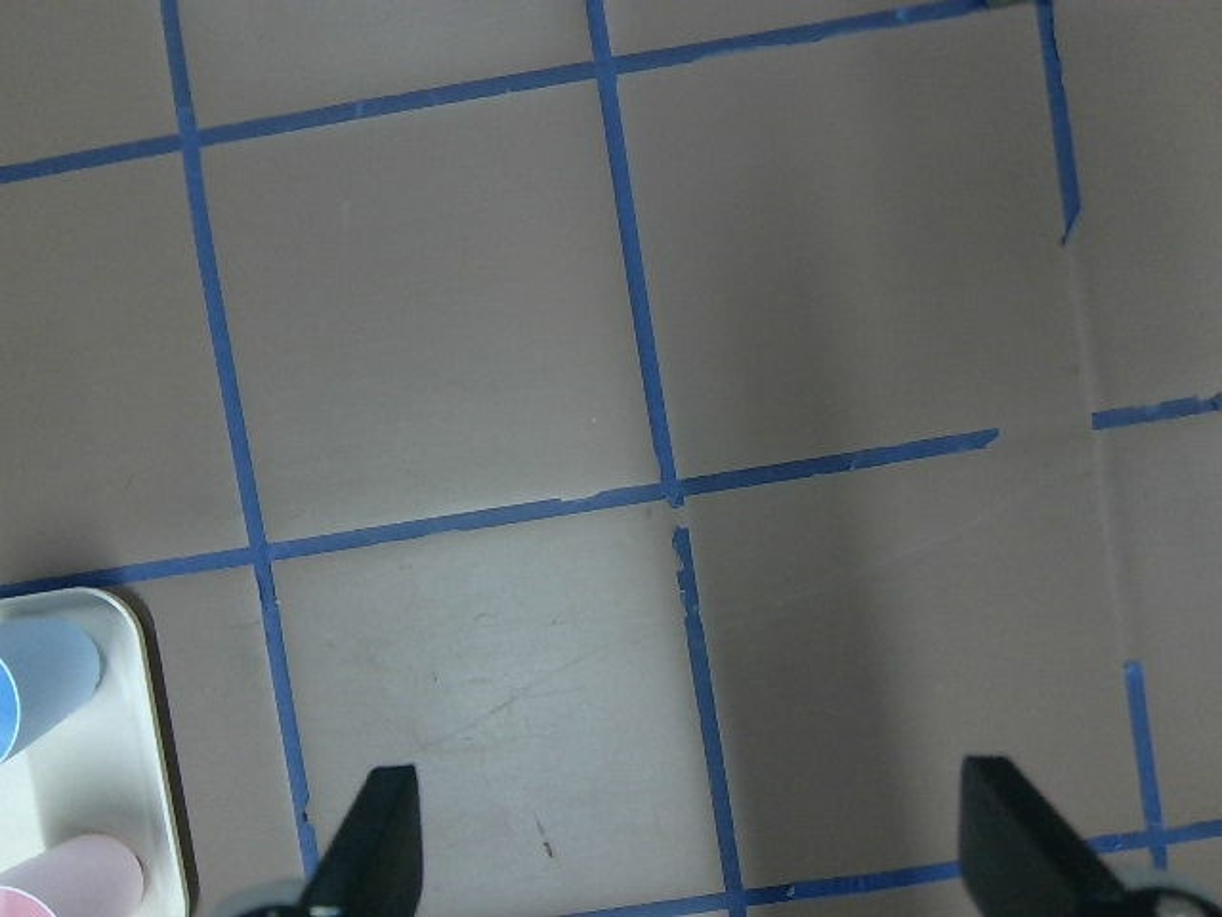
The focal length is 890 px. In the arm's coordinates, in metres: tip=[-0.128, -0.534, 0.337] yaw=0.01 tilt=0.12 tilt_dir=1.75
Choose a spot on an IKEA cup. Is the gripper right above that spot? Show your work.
IKEA cup: at (48, 658)
Where the gripper would land: (657, 568)
Error right in the picture: about -0.321 m
Error up in the picture: about -0.036 m
Picture right, in the arm's axes = (cos(yaw), sin(yaw)) = (cos(0.01), sin(0.01)) = (1.000, 0.010)
Picture up, in the arm's axes = (-sin(yaw), cos(yaw)) = (-0.010, 1.000)
Move = error right * picture right + error up * picture up = -0.321 * (1.000, 0.010) + (-0.036) * (-0.010, 1.000) = (-0.321, -0.039) m
Target = tip + move = (-0.128, -0.534) + (-0.321, -0.039) = (-0.449, -0.573) m
Distance to move = sqrt((-0.321)^2 + (-0.039)^2) = 0.323 m
Lined up (within 0.02 m)? 0.323 >= 0.02, so no
